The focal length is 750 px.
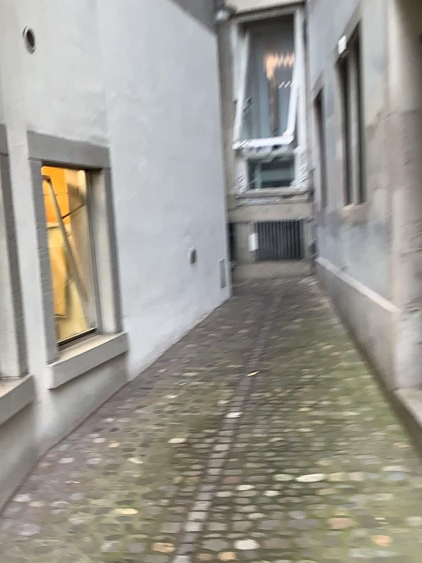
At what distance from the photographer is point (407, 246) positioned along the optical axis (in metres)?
4.07

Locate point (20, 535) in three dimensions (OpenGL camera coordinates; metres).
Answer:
(-0.83, -1.11, -3.24)

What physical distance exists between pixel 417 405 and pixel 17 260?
2199 mm

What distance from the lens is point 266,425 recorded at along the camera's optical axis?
4.40m

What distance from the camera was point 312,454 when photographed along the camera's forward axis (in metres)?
3.94

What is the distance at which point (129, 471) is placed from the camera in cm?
384

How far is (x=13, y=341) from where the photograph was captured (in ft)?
13.1

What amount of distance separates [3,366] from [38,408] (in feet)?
1.02

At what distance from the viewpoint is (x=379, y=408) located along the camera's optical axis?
4552 millimetres

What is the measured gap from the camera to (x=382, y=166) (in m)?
4.48

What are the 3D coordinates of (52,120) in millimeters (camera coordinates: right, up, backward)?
(-942, 955, -4482)

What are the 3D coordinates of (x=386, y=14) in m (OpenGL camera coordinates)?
(0.98, 1.49, -4.25)

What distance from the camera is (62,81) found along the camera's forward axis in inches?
184

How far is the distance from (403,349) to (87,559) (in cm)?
201

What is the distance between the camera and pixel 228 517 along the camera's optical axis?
330cm
